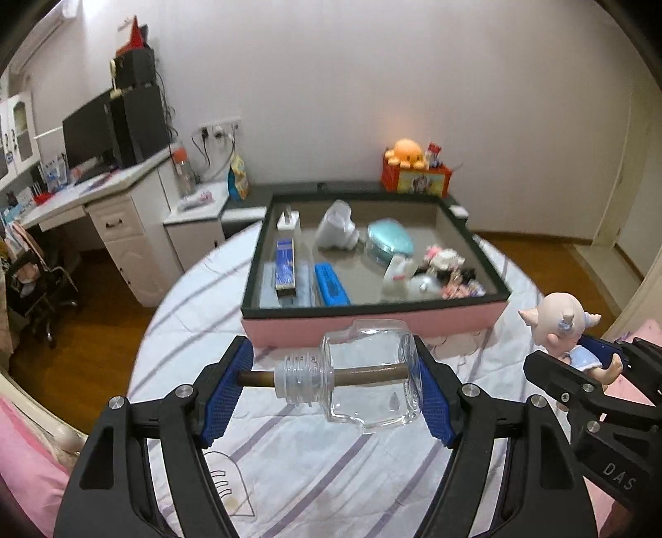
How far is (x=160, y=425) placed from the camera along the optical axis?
0.053 m

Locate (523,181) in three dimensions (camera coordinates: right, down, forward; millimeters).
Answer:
(1419, -646, 1322)

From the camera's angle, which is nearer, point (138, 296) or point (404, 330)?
point (404, 330)

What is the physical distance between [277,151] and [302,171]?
0.176 m

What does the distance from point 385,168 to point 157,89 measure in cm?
128.7

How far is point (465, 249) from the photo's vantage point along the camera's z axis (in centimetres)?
31.6

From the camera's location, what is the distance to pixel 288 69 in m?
0.925

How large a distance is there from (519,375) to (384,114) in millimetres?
1294

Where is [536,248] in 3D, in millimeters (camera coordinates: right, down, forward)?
(1793, -206, 1596)

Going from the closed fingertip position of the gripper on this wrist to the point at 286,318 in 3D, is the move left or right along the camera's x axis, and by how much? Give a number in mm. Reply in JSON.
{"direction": "left", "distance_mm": 33}

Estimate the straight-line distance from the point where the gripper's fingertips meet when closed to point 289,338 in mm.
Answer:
119

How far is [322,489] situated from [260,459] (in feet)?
0.186

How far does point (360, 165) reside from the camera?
1.297 m

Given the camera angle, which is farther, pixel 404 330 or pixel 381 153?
pixel 381 153

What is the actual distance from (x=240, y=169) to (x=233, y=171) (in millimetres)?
58

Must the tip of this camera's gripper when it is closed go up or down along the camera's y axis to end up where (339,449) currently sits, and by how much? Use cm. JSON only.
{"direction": "down", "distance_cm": 11.1}

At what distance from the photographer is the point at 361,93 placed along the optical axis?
102.8 cm

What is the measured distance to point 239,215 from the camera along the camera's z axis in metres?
1.078

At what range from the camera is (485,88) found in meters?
0.938

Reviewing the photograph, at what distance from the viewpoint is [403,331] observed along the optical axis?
0.107 metres

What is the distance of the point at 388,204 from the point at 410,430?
1.095 ft

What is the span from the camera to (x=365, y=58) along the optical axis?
898mm

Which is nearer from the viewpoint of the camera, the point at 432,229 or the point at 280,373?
the point at 280,373

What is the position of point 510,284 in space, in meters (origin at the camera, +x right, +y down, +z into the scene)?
(0.277, 0.018, 0.307)

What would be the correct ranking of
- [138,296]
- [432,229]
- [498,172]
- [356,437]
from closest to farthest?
1. [356,437]
2. [432,229]
3. [138,296]
4. [498,172]

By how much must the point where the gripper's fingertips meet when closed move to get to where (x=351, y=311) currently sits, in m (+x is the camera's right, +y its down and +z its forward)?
(0.024, -0.001, 0.091)

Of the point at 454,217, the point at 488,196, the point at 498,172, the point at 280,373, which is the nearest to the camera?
the point at 280,373
